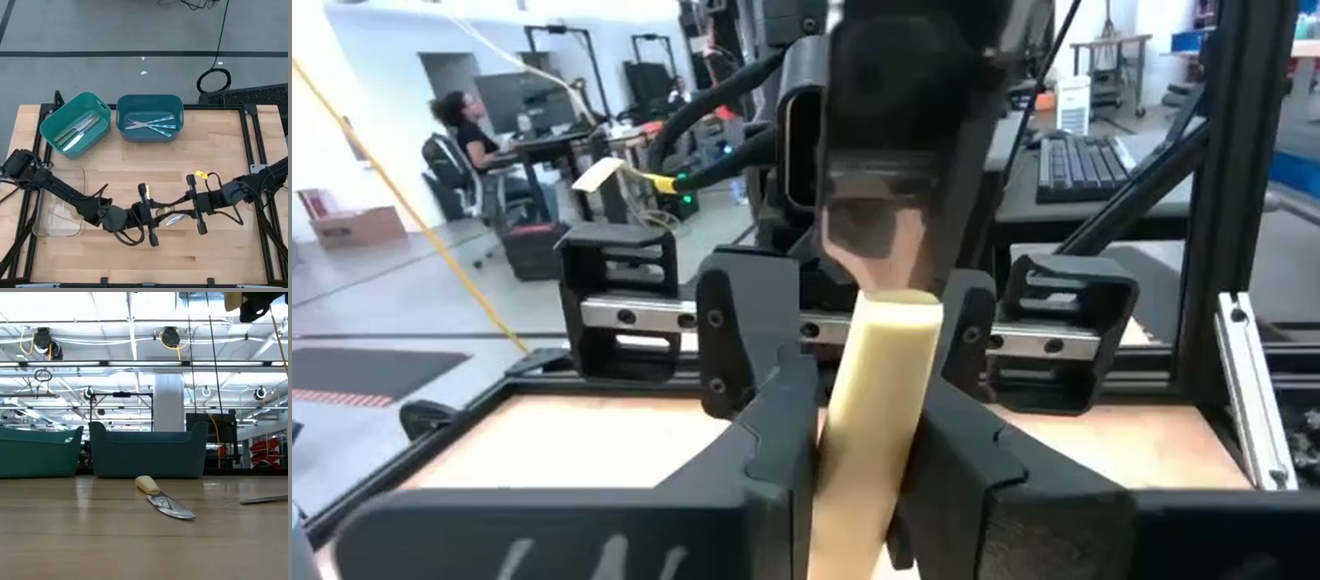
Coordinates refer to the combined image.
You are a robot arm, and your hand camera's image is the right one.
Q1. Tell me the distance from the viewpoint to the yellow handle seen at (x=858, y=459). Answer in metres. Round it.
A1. About 0.08 m.

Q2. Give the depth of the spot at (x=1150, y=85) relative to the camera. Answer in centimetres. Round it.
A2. About 444 cm.

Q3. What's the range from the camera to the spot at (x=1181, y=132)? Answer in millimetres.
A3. About 361 mm.

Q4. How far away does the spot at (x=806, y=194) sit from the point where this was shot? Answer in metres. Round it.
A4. About 0.18 m.

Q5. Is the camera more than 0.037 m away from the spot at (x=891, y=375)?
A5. Yep.

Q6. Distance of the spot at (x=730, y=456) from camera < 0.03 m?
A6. Nope.

